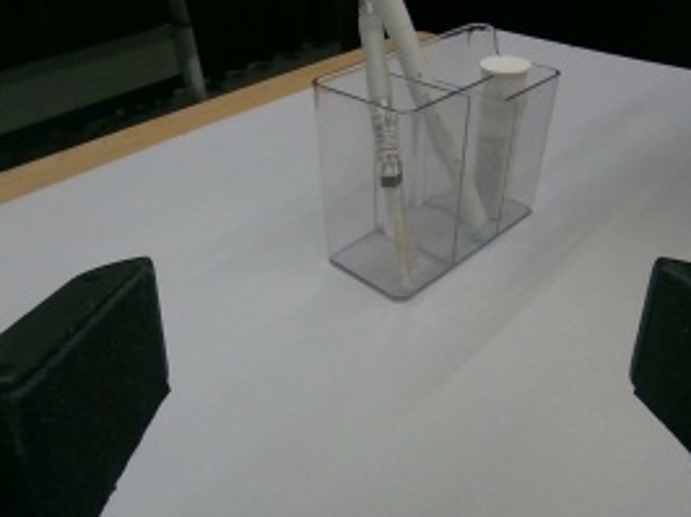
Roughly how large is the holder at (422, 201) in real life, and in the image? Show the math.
Physical span ≈ 12.8 cm
Edge pixels: (432, 39), (449, 270)
Apparent span = √((449 - 432)² + (270 - 39)²) = 232 px
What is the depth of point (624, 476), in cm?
21.4
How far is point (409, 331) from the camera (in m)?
0.280
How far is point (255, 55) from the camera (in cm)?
256.1
